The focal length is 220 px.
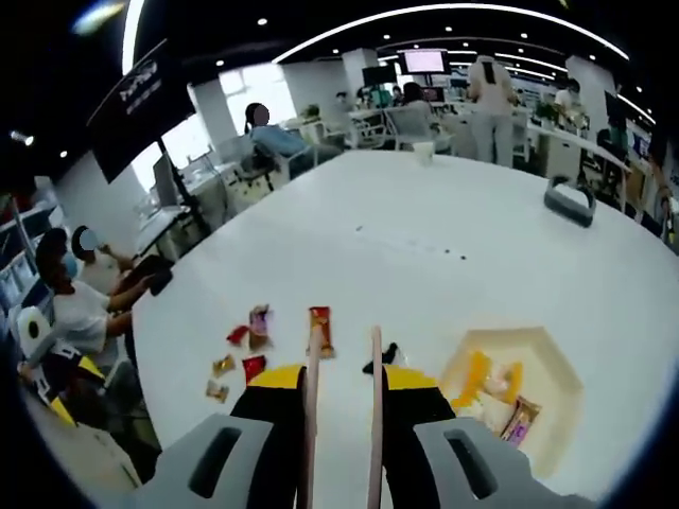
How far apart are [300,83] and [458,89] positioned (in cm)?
371.0

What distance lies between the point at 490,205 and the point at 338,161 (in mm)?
691

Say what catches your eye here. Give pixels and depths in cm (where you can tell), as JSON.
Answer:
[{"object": "table", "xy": [424, 244], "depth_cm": 40.8}, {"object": "tray", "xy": [530, 398]}]

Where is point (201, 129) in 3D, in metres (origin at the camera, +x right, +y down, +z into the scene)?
(-2.811, -2.625, 3.207)

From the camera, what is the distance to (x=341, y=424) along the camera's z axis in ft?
0.689

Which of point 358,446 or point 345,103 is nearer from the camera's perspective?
point 358,446

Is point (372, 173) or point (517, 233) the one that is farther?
point (372, 173)

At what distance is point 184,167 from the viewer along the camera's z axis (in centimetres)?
325.6

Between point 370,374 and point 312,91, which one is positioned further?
point 312,91

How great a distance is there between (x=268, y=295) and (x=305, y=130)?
365.9cm

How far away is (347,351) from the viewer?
0.933ft

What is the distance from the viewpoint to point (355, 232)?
1.593ft

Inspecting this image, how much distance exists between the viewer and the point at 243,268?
1.570 feet

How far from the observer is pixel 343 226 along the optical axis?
1.687ft

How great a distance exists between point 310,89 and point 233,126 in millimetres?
2193

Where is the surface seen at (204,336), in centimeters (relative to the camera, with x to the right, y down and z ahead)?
(-26.2, 14.0, 34.9)

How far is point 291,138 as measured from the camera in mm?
1774

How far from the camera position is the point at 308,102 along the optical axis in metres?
4.454
